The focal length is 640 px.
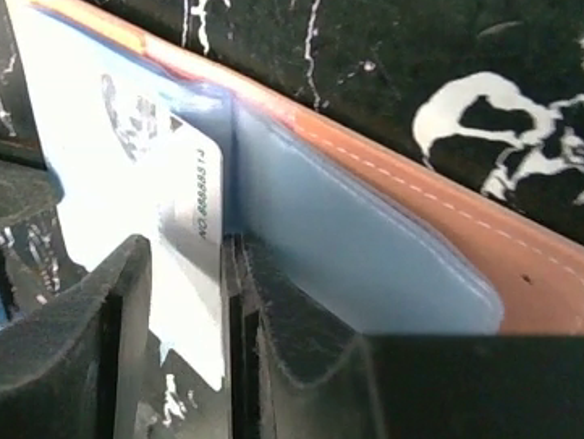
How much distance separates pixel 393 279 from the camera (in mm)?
115

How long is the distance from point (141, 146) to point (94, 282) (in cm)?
4.5

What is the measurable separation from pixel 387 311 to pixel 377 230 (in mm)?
18

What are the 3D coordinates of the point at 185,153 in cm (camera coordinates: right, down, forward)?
(-2.3, -1.4, 13.3)

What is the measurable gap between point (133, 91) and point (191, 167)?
0.071 feet

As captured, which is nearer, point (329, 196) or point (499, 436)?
point (499, 436)

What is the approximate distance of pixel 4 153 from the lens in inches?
7.09

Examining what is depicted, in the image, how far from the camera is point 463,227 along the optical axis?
10.5cm

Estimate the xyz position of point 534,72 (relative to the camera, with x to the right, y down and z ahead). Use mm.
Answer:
(32, -20, 87)

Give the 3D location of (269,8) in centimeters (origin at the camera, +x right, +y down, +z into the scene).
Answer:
(-0.4, -3.8, 11.2)

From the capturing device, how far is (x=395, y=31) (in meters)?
0.10

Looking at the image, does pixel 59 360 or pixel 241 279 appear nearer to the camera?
pixel 59 360

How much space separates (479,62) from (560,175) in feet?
0.06

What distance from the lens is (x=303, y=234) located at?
0.413 ft

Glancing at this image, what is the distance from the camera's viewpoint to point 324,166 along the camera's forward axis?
0.381 feet

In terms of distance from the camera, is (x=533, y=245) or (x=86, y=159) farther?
(x=86, y=159)

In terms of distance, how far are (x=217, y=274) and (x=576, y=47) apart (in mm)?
91

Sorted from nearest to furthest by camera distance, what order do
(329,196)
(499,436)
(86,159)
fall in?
(499,436) < (329,196) < (86,159)

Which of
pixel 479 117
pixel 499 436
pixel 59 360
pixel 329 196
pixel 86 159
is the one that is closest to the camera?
pixel 499 436

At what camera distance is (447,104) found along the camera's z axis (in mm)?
98

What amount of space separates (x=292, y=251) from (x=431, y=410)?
98mm

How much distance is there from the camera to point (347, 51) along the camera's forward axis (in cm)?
10.5

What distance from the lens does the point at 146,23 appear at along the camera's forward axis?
0.454 feet
